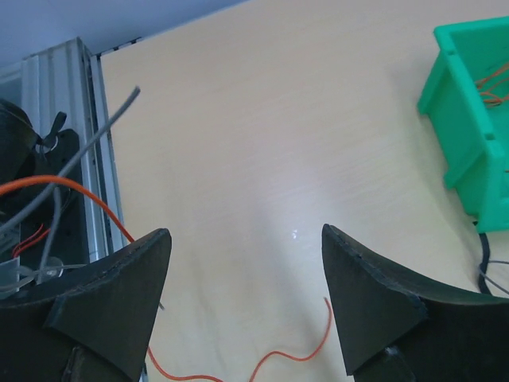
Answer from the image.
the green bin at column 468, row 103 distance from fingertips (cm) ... 20.8
